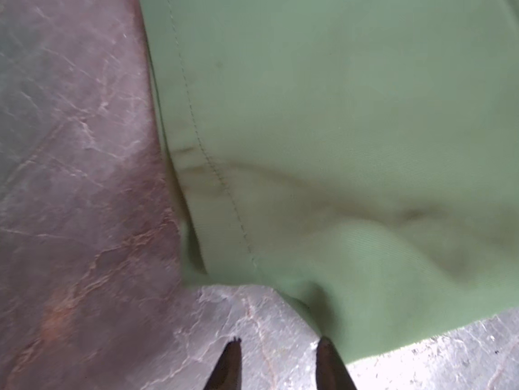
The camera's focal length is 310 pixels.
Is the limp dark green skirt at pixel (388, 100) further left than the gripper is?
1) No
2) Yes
1
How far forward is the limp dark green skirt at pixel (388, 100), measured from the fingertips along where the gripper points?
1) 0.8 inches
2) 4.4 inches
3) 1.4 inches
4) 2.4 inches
2
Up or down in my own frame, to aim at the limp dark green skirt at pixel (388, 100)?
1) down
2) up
2
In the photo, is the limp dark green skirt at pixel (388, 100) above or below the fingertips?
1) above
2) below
1
